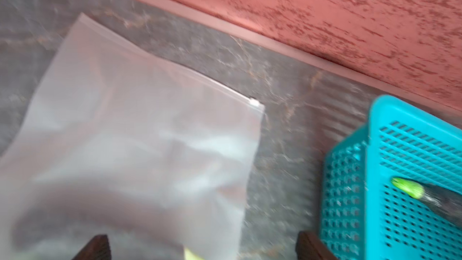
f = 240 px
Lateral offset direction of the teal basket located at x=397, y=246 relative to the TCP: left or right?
It's right for the teal basket.
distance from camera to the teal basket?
That's 0.326 meters.
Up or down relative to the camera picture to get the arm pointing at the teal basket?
Down, in the camera frame.
